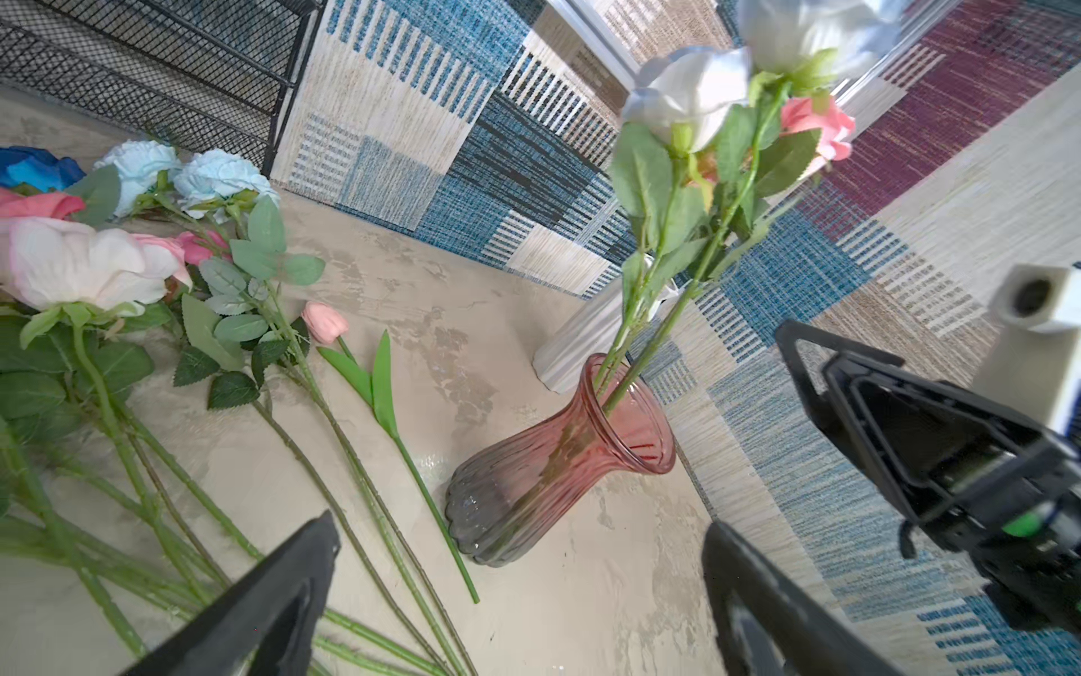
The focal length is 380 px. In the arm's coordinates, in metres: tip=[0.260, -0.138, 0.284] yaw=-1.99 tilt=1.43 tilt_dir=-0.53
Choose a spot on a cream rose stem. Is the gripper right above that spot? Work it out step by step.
Cream rose stem: at (88, 578)
Spot straight below the gripper: below the picture
Offset right in the picture ≈ -0.113 m
Offset up in the picture ≈ 0.043 m
Picture right, in the arm's axes = (cos(yaw), sin(yaw)) = (cos(-1.99), sin(-1.99)) = (-0.407, -0.913)
Picture up, in the arm's axes = (-sin(yaw), cos(yaw)) = (0.913, -0.407)
Move = offset right * picture right + offset up * picture up = -0.113 * (-0.407, -0.913) + 0.043 * (0.913, -0.407) = (0.085, 0.086) m
Goal = tip + move = (0.260, -0.138) + (0.085, 0.086) = (0.345, -0.052) m
Distance to move = sqrt(0.085^2 + 0.086^2) = 0.121 m
Lined up (within 0.02 m)? 0.121 >= 0.02, so no
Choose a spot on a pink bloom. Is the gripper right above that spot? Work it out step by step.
Pink bloom: at (324, 320)
Spot straight below the gripper: below the picture
Offset right in the picture ≈ -0.083 m
Offset up in the picture ≈ 0.271 m
Picture right, in the arm's axes = (cos(yaw), sin(yaw)) = (cos(-1.99), sin(-1.99)) = (-0.407, -0.913)
Picture up, in the arm's axes = (-sin(yaw), cos(yaw)) = (0.913, -0.407)
Move = offset right * picture right + offset up * picture up = -0.083 * (-0.407, -0.913) + 0.271 * (0.913, -0.407) = (0.281, -0.035) m
Goal = tip + move = (0.260, -0.138) + (0.281, -0.035) = (0.541, -0.173) m
Distance to move = sqrt(0.281^2 + (-0.035)^2) = 0.283 m
Lined up (within 0.02 m)? 0.283 >= 0.02, so no
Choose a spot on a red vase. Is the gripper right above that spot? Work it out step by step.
Red vase: at (516, 487)
Spot straight below the gripper: below the picture
Offset right in the picture ≈ 0.119 m
Offset up in the picture ≈ 0.139 m
Picture right, in the arm's axes = (cos(yaw), sin(yaw)) = (cos(-1.99), sin(-1.99)) = (-0.407, -0.913)
Picture up, in the arm's axes = (-sin(yaw), cos(yaw)) = (0.913, -0.407)
Move = offset right * picture right + offset up * picture up = 0.119 * (-0.407, -0.913) + 0.139 * (0.913, -0.407) = (0.078, -0.165) m
Goal = tip + move = (0.260, -0.138) + (0.078, -0.165) = (0.338, -0.303) m
Distance to move = sqrt(0.078^2 + (-0.165)^2) = 0.183 m
Lined up (within 0.02 m)? 0.183 >= 0.02, so no
